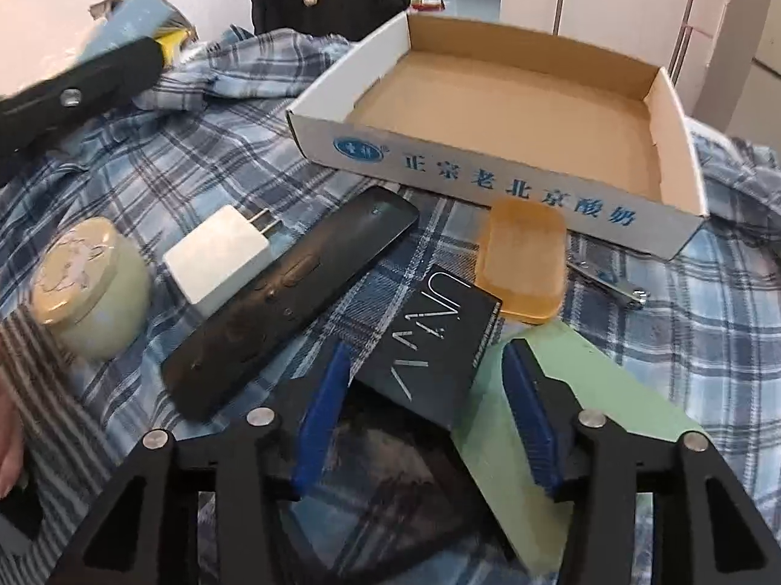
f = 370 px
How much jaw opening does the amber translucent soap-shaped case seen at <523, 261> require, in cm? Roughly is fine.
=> 4
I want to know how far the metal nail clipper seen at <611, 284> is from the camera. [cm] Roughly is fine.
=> 17
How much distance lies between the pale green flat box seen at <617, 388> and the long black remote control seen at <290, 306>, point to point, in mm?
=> 141
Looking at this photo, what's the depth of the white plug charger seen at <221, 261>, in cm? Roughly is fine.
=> 16
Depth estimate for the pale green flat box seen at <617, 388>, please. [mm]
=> 125
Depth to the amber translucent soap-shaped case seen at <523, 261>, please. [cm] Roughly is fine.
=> 16
